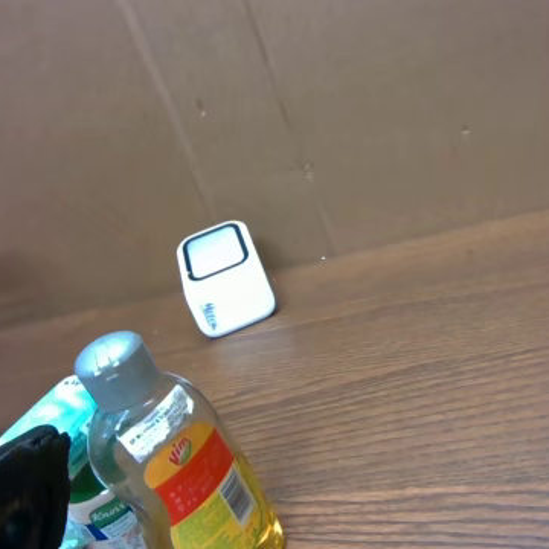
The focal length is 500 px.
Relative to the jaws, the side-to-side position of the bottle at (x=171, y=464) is 3.0 inches to the left.
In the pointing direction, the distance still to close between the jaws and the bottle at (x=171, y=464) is 3.9 inches.
